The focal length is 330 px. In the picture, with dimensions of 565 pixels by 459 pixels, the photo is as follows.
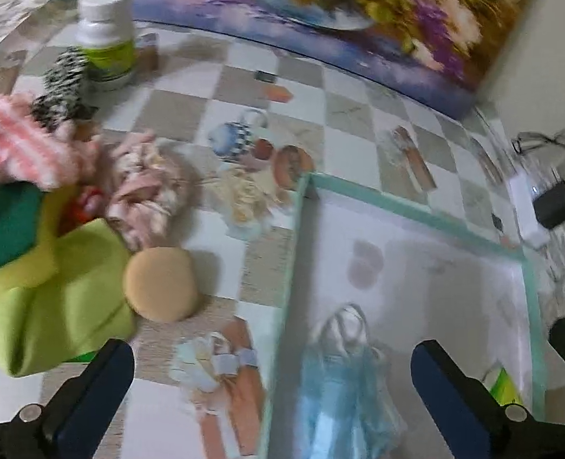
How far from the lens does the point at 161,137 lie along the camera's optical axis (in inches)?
10.84

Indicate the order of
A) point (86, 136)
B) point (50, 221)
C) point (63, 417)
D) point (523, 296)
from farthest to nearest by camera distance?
point (523, 296) → point (86, 136) → point (50, 221) → point (63, 417)

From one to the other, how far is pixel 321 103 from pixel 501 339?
0.325m

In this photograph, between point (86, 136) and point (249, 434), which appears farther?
point (86, 136)

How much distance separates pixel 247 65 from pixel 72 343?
341mm

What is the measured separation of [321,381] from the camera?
193 mm

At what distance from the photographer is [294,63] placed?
390 millimetres

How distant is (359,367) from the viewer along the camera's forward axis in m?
0.208

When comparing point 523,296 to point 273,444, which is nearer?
point 273,444

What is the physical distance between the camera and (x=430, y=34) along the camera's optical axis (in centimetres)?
37.0

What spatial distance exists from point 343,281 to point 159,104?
0.779ft

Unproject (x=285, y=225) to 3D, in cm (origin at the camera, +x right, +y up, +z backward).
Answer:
(0.2, 0.3, -26.8)

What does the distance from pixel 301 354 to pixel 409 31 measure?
422 mm

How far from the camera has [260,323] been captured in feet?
0.732

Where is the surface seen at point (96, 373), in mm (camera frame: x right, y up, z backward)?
(-52, -40, -76)

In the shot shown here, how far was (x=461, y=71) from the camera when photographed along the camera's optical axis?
40.2 cm

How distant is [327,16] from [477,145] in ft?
0.965

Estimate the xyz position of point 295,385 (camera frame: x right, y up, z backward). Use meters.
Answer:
(0.009, -0.104, -0.204)

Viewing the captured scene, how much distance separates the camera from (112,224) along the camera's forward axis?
0.665 ft

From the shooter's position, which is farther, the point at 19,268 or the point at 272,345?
the point at 272,345

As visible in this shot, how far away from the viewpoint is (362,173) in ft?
1.055

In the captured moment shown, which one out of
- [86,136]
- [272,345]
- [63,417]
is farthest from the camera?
[86,136]

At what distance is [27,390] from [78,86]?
0.247m
